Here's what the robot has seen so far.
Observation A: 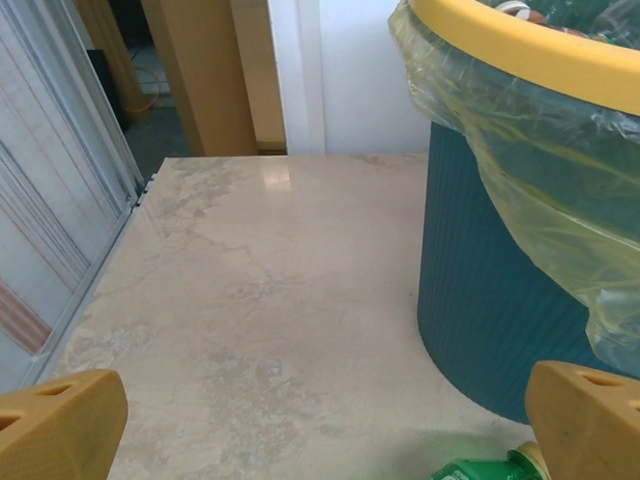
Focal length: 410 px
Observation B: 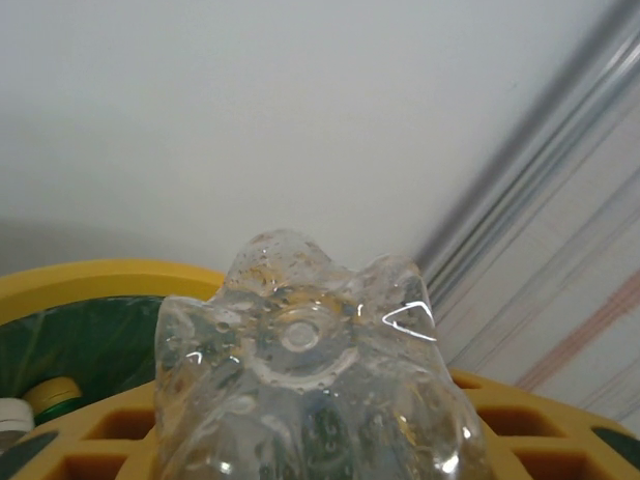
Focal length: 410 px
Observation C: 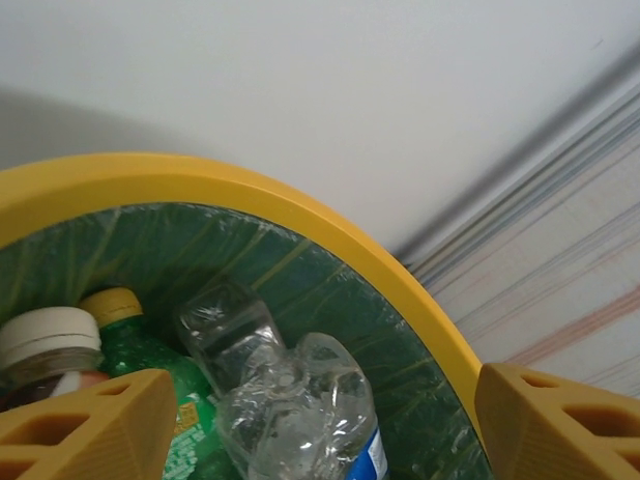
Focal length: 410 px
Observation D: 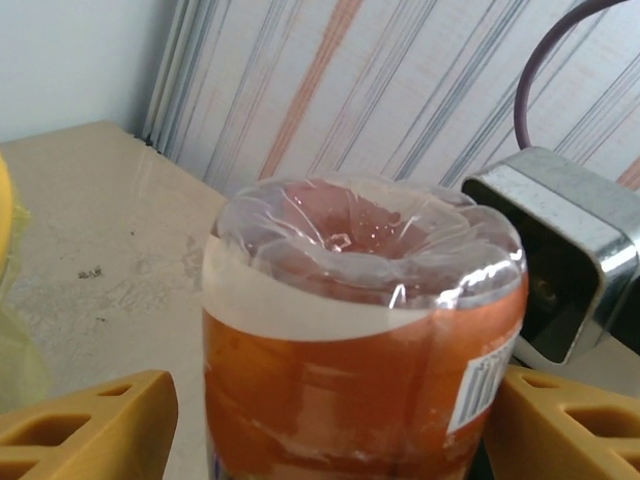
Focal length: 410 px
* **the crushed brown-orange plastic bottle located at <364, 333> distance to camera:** 57 mm
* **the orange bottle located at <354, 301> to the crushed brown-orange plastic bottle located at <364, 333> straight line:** 5 mm
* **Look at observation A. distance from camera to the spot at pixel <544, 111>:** 136 mm
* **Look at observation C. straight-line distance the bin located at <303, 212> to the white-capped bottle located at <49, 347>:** 130 mm
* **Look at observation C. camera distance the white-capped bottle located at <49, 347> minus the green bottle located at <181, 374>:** -37 mm
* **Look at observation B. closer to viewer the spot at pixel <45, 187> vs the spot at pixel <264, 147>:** The spot at pixel <45, 187>
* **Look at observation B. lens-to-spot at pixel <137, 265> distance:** 237 mm
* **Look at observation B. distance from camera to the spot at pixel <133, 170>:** 403 mm
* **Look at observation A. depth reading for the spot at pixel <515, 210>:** 176 mm
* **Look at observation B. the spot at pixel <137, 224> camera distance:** 449 mm
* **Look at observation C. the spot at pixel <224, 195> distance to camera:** 196 mm
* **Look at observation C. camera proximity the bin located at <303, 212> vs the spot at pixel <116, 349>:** The spot at pixel <116, 349>
